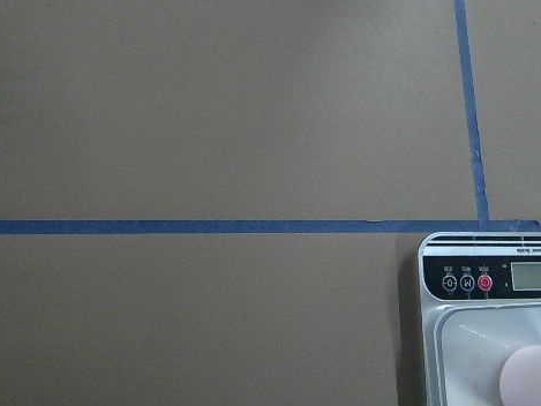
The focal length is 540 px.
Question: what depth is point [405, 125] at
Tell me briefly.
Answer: Point [405, 125] sits 0.444 m from the camera.

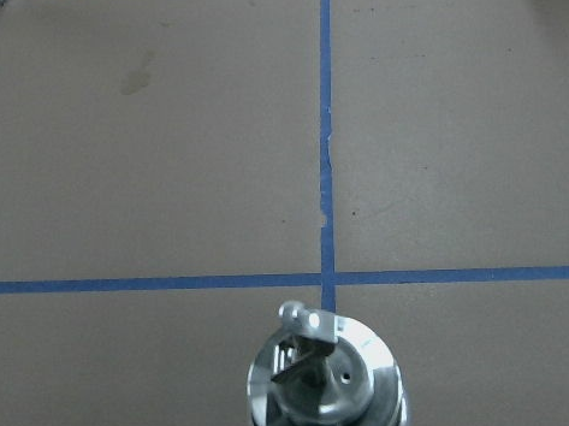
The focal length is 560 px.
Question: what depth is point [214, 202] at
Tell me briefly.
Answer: Point [214, 202] sits 0.449 m from the camera.

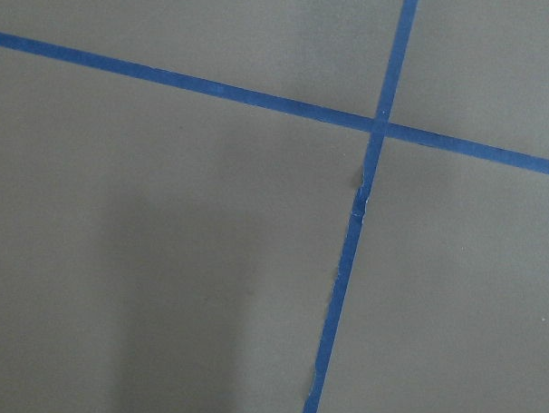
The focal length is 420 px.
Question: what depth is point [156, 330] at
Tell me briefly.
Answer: Point [156, 330] sits 0.309 m from the camera.

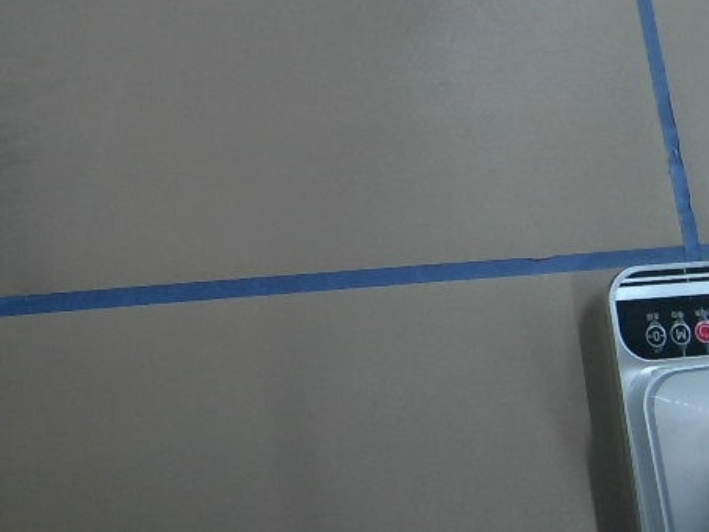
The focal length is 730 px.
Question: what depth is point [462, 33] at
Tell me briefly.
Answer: Point [462, 33] sits 0.433 m from the camera.

